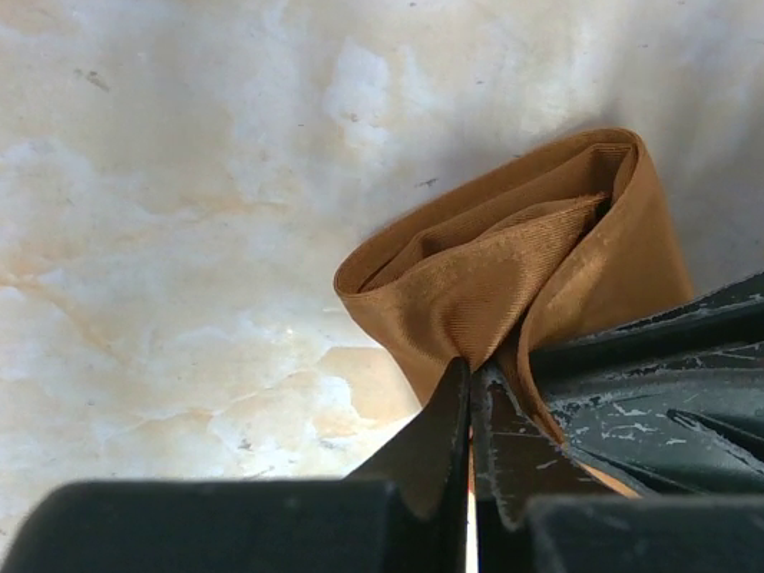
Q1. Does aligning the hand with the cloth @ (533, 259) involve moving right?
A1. yes

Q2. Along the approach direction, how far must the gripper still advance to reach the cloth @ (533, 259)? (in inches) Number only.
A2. 0.5

